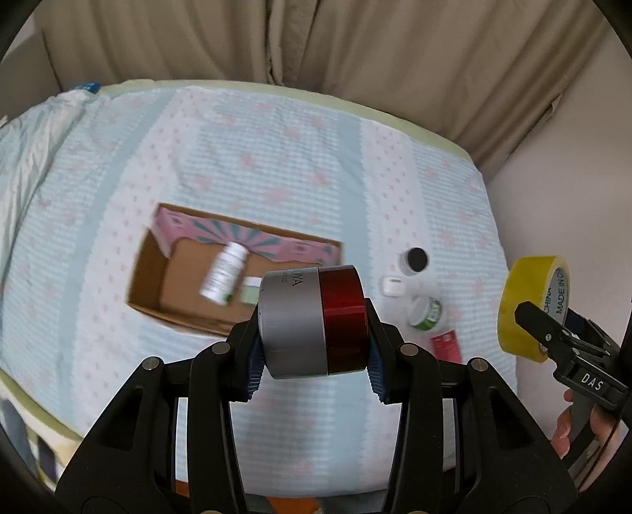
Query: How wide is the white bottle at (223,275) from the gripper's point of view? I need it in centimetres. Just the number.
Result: 5.6
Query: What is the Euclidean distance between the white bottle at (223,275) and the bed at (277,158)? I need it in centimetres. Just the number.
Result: 30.1
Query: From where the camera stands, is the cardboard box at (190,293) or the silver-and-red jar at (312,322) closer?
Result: silver-and-red jar
